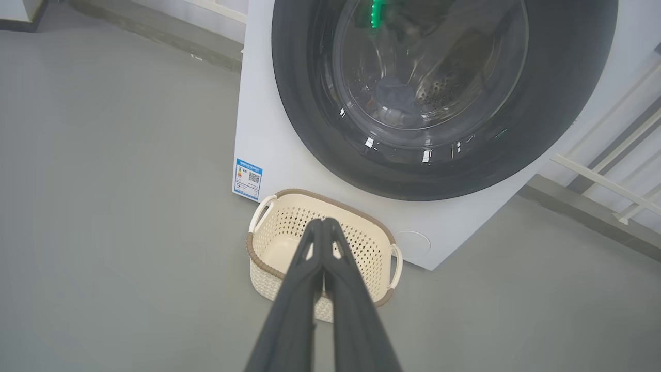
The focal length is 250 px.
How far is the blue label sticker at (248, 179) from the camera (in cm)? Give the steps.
True size ≈ 6.6 cm
Edge pixels: (234, 177), (260, 181)
Size in pixels = √((260 − 234)² + (181 − 177)²) = 26 px
Distance from the camera = focal length × true size ÷ size in pixels = 250 × 6.6 ÷ 26 = 63.5 cm
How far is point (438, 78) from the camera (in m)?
0.43
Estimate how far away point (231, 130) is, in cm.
85.3
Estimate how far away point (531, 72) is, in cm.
34.1
